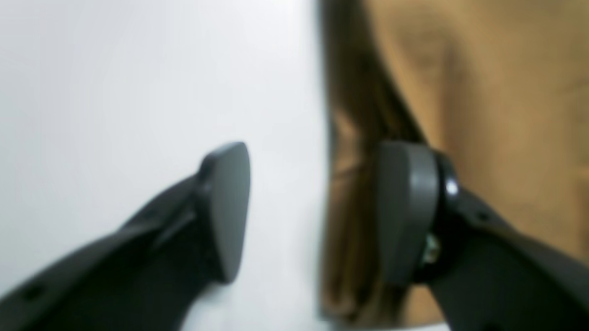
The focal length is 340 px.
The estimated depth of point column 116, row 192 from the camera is 11.5 centimeters.
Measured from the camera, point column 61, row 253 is 11.6 centimeters away.
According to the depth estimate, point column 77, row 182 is 11.3 centimeters from the camera.
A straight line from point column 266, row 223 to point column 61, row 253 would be 6.9 centimeters long.
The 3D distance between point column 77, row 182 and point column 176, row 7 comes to 6.4 centimeters.
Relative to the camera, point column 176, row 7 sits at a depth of 10.8 centimeters.
